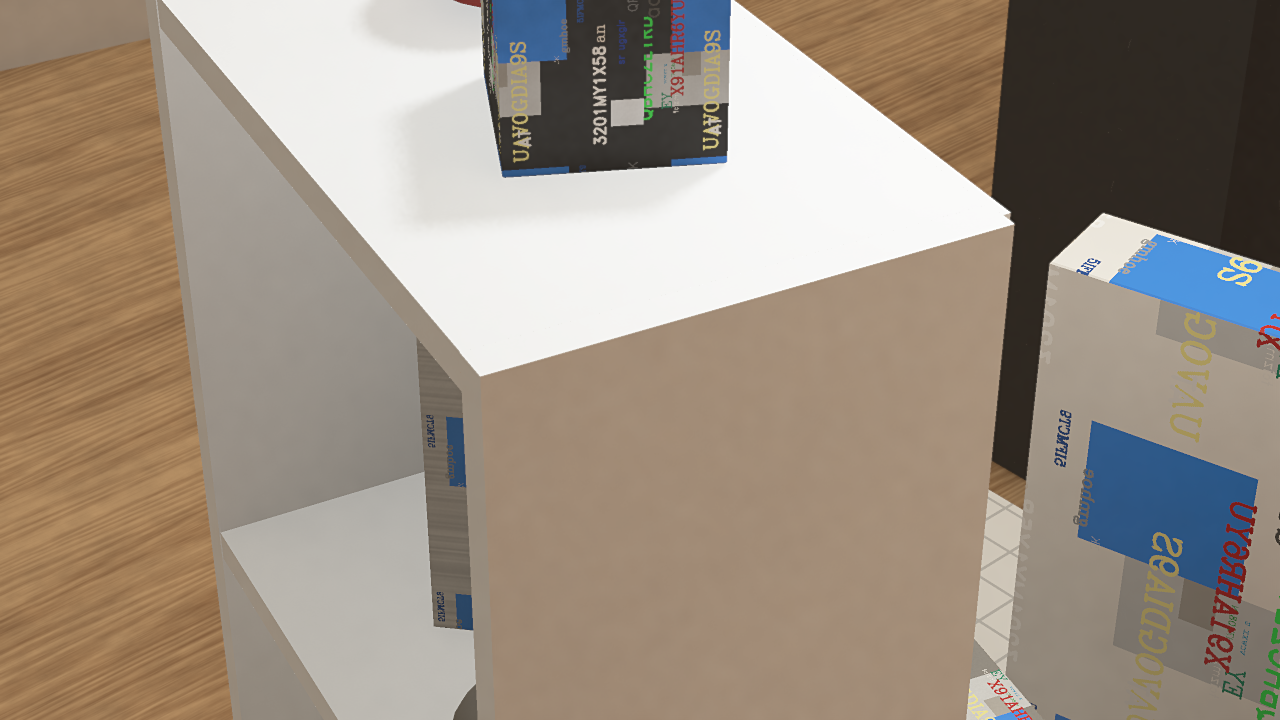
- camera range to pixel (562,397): 70.9 centimeters
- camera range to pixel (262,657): 108.7 centimeters
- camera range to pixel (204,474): 103.8 centimeters
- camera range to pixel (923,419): 78.6 centimeters
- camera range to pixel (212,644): 263.2 centimeters
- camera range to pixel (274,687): 109.9 centimeters
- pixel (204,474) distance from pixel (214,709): 156.2 centimeters
